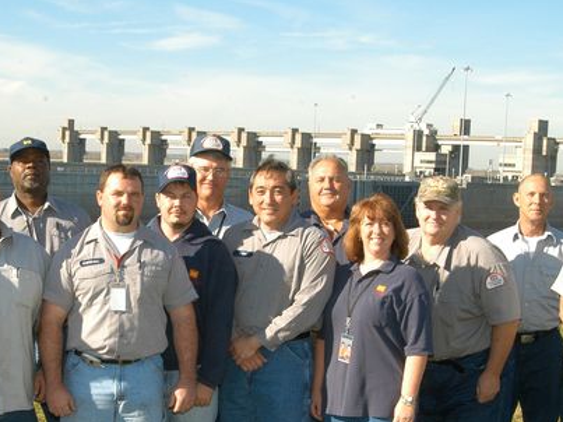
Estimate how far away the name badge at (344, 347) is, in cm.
470.1
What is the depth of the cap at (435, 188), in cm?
502.0
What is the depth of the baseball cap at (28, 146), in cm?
485.6
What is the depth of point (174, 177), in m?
4.767
